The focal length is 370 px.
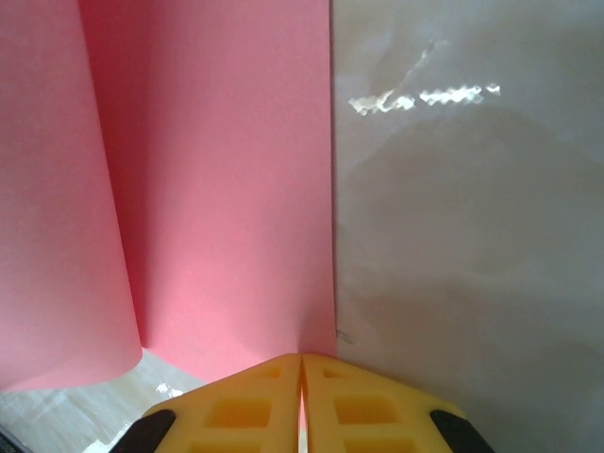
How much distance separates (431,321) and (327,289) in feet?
0.070

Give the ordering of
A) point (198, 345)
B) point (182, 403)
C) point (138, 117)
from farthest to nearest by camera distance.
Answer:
point (198, 345) > point (138, 117) > point (182, 403)

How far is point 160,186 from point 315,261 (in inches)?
1.74

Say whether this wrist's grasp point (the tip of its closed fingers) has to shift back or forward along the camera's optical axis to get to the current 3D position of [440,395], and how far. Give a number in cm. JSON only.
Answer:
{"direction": "back", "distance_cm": 2.2}

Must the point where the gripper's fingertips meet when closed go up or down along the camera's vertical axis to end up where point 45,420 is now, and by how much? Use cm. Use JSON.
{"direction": "down", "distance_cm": 9.7}

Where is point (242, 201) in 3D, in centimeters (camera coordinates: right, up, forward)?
(-1.3, 0.6, 7.9)

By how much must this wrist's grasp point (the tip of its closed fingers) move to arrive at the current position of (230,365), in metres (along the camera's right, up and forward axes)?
(-0.021, -0.003, 0.011)

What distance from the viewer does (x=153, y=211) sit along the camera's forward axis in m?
0.097

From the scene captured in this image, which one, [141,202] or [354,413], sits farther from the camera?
[141,202]

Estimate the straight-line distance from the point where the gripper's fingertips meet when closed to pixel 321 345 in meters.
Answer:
0.014

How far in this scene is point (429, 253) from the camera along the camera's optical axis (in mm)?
63

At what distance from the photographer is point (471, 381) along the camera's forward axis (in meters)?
0.067

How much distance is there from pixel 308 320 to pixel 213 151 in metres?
0.042

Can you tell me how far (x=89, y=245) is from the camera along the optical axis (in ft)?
0.301

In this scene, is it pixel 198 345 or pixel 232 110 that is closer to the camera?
pixel 232 110

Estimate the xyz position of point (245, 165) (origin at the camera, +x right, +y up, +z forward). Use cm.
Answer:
(-1.1, 1.3, 7.5)

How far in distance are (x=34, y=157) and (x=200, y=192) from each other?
0.033 metres

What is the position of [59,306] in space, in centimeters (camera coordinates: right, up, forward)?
(-6.1, -1.9, 9.3)

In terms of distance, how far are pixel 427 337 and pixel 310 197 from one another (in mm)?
34

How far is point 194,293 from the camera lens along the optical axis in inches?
3.96

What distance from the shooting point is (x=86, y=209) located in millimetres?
88

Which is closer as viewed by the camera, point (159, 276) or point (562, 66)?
point (562, 66)

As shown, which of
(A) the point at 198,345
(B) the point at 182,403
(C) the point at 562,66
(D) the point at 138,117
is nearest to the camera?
(C) the point at 562,66

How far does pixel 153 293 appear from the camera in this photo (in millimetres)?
112

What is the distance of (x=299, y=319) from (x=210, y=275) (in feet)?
0.085

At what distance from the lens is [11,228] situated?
0.077 metres

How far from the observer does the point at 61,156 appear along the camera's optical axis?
79mm
